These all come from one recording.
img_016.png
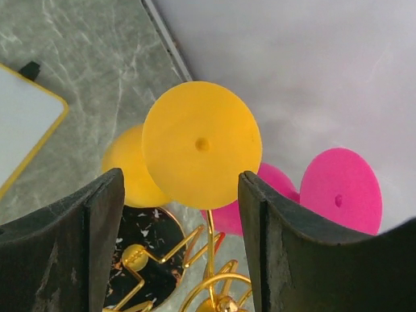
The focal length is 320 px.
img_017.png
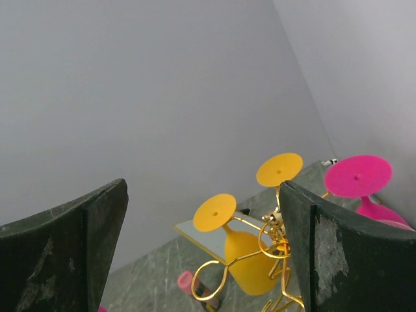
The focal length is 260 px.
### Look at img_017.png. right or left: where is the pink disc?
right

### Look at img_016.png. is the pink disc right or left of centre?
right

